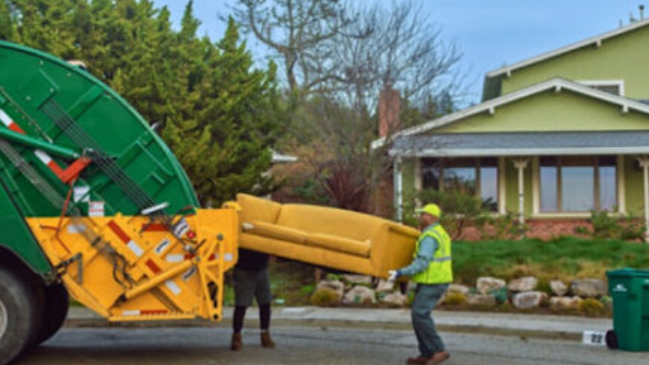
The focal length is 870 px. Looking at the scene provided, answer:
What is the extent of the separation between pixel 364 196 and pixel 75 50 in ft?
19.7

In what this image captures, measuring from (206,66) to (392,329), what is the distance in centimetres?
700

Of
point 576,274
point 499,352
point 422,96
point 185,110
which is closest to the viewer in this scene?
point 499,352

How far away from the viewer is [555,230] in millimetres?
20807

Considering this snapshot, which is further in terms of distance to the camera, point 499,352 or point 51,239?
point 499,352

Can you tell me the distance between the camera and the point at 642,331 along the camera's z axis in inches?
383

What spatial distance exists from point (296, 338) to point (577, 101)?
1428 centimetres

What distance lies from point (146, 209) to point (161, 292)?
77 centimetres

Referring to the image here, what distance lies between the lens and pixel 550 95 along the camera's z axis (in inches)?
882

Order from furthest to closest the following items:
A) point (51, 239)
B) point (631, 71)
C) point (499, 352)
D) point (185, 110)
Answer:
point (631, 71) → point (185, 110) → point (499, 352) → point (51, 239)

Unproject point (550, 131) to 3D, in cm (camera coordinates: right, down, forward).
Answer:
(586, -132, 2232)

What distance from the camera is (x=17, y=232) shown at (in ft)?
25.9

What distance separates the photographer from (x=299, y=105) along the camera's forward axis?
735 inches

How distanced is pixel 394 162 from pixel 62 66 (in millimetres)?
11671

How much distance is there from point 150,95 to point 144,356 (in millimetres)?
7864

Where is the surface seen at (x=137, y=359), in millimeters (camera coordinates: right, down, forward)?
(-1870, 1774, 8735)

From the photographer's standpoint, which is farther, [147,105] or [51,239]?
[147,105]

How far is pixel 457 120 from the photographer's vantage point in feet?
72.0

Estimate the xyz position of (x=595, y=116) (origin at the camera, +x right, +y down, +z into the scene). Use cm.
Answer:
(703, -171, 2227)

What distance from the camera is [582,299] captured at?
512 inches

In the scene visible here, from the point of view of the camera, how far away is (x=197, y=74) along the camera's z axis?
1638cm

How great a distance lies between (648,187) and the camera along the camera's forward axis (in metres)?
20.7

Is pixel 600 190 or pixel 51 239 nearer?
pixel 51 239
